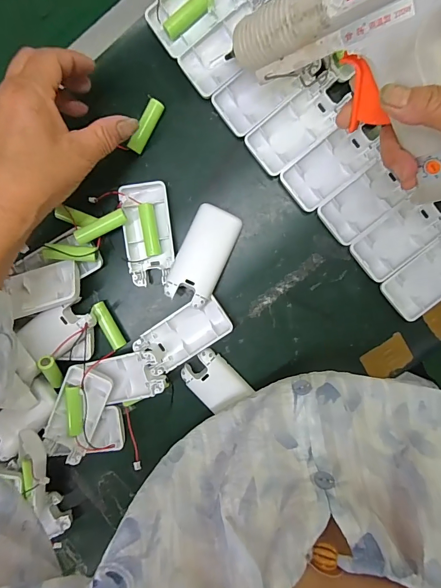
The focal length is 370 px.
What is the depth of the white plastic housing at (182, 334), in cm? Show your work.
Edge pixels: (133, 351), (215, 298)
True size ≈ 9.6 cm
Apparent size = √((215 − 133)² + (351 − 298)²) = 98 px
Depth = focal length × true size ÷ apparent size = 370 × 9.6 ÷ 98 = 36.2 cm
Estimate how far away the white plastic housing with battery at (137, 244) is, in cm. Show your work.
Edge pixels: (148, 182), (162, 285)
True size ≈ 10.0 cm
Apparent size = √((162 − 148)² + (285 − 182)²) = 104 px
Depth = focal length × true size ÷ apparent size = 370 × 10.0 ÷ 104 = 35.6 cm
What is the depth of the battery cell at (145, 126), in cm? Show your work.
Edge pixels: (159, 100), (133, 151)
True size ≈ 5.3 cm
Apparent size = √((159 − 133)² + (151 − 100)²) = 57 px
Depth = focal length × true size ÷ apparent size = 370 × 5.3 ÷ 57 = 34.4 cm
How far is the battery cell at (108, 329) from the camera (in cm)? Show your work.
Edge pixels: (95, 303), (121, 348)
True size ≈ 5.2 cm
Apparent size = √((121 − 95)² + (348 − 303)²) = 52 px
Depth = focal length × true size ÷ apparent size = 370 × 5.2 ÷ 52 = 37.0 cm
